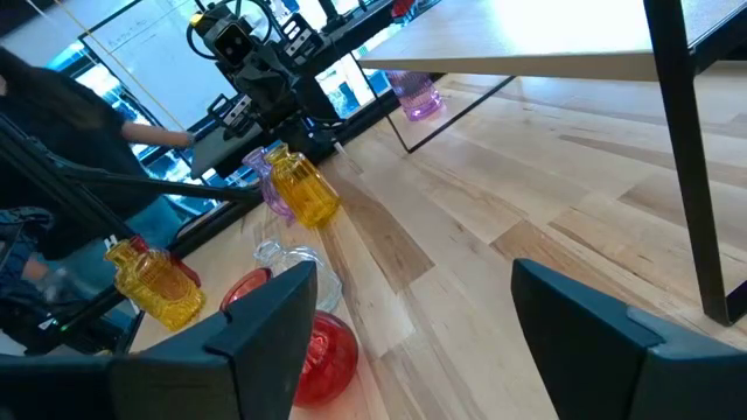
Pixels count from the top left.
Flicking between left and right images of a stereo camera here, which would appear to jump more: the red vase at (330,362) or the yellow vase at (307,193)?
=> the red vase
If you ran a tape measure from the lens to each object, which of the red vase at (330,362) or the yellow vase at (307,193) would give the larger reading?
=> the yellow vase
